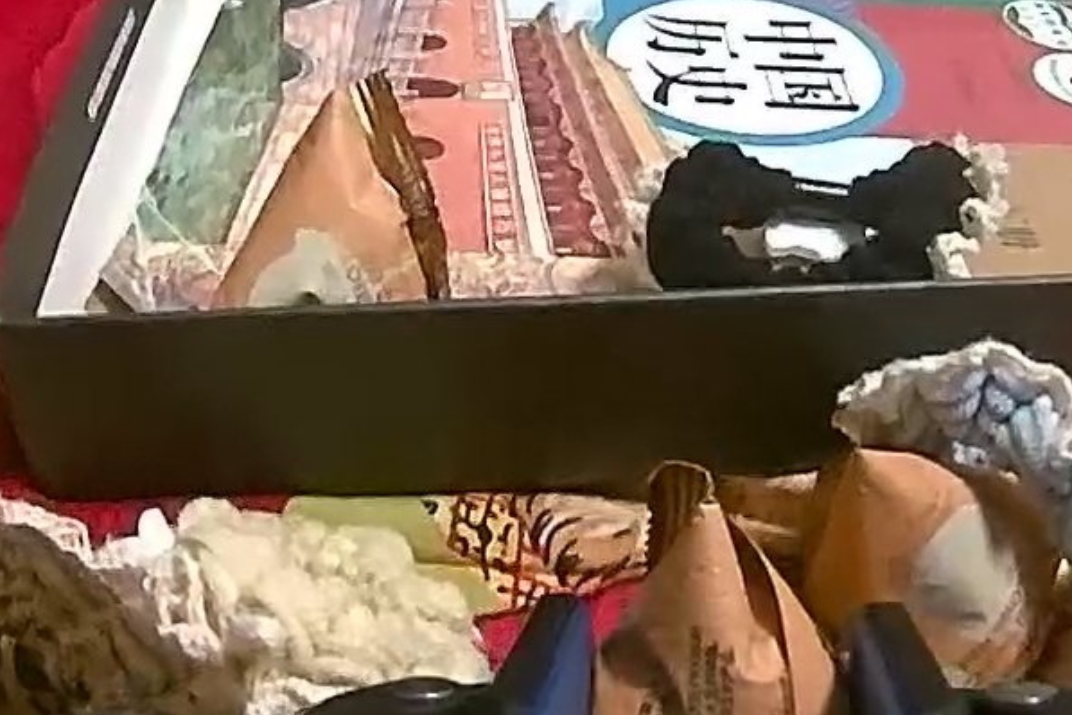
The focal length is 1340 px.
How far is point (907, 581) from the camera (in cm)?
15.9
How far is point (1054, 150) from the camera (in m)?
0.335
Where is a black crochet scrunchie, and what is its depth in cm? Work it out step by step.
Location: (719, 198)
Opposite edges: (649, 215), (965, 215)
Apparent span = 965 - 649 = 316 px
Physical span ≈ 5.9 cm
Depth = focal length · physical span / apparent span = 1340 · 5.9 / 316 = 25.0 cm
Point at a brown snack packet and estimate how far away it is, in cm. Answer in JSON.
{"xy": [351, 223], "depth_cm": 21.3}
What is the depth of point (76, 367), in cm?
19.6
